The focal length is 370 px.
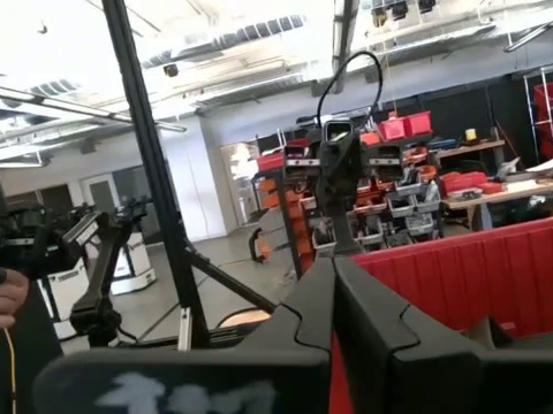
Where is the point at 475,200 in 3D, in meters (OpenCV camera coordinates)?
(1.169, -0.037, 2.127)

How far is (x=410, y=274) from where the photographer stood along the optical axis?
0.57 metres

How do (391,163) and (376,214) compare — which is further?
(376,214)

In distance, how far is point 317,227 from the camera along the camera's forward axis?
2.53m

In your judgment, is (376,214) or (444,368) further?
(376,214)

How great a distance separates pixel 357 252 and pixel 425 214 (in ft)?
5.41

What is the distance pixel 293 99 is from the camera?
508.5 cm

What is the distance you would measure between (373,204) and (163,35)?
267.6 centimetres

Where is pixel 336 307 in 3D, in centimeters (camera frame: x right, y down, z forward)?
(1.4, 2.3, 8.6)

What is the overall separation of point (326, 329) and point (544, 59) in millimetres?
5693

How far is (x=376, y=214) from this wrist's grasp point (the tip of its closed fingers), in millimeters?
2294

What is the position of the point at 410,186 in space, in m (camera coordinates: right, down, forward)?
(0.815, -0.122, 2.218)

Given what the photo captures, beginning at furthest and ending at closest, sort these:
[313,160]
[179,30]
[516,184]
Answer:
[179,30], [516,184], [313,160]

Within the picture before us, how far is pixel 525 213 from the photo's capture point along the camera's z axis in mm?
2762

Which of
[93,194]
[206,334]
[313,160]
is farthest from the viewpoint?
[93,194]

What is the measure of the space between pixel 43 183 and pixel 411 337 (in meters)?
5.89

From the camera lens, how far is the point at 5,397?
7.256 feet

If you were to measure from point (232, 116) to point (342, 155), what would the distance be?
485.9 centimetres

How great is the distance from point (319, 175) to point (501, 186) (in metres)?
2.13

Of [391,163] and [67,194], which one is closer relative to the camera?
[391,163]

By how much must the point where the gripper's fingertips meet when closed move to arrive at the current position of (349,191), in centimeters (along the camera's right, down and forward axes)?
(10.2, -4.4, 48.5)

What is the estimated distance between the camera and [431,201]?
7.127 feet

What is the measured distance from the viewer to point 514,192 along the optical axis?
2090 millimetres

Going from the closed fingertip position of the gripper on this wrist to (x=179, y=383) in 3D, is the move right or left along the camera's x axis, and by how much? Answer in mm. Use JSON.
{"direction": "left", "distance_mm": 25}

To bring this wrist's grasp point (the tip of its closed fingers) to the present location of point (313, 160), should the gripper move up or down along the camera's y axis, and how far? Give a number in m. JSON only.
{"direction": "up", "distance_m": 0.088}

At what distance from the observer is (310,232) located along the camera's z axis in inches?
102.47

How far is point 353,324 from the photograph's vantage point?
78 millimetres
